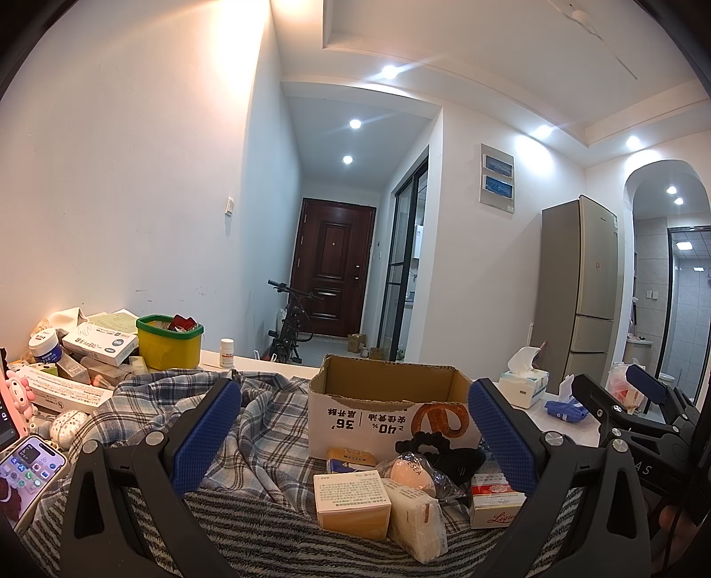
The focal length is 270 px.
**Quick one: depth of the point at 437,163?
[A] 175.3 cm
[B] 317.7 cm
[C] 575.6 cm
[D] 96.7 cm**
A

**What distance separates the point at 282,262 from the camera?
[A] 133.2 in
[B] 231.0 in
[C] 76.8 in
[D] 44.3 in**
A

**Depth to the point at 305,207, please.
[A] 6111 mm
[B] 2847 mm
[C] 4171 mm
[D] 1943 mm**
C

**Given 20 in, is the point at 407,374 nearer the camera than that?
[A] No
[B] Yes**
B

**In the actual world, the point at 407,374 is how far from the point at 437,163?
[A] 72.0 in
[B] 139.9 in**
A

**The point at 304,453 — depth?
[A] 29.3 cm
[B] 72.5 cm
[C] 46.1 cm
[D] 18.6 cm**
A

